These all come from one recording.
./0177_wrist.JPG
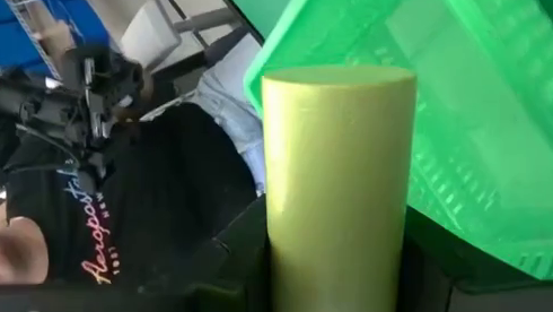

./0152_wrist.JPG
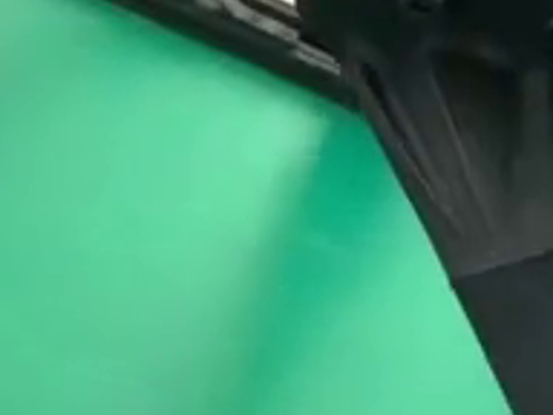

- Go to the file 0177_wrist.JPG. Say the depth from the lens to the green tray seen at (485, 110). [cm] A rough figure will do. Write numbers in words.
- Fifteen centimetres.
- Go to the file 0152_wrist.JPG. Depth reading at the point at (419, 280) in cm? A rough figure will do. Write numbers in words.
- Forty-four centimetres.
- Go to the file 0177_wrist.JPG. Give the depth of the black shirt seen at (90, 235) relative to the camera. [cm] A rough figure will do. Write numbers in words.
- Fifty-eight centimetres.
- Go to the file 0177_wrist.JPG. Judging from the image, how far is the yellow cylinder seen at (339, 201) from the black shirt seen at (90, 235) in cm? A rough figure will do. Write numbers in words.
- Sixty-one centimetres.
